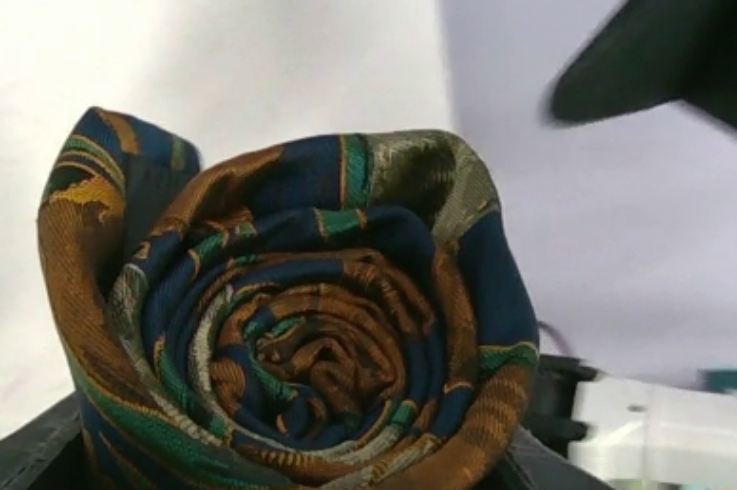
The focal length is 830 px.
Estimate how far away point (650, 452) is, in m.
0.52
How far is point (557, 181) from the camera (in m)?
0.80
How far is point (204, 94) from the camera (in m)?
0.39
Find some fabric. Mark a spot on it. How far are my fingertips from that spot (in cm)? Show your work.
Where the fingertips would meet: at (290, 394), depth ≈ 14.9 cm
Fabric: at (291, 301), depth ≈ 11.8 cm
Forward = object depth − fingertip depth = 11.8 − 14.9 = -3.1 cm
Right of the fingertips ≈ 0.1 cm
Down from the fingertips ≈ -1.7 cm
Total distance = √(forward² + right² + down²) = √((-3.1)² + 0.1² + (-1.7)²) = 3.5 cm
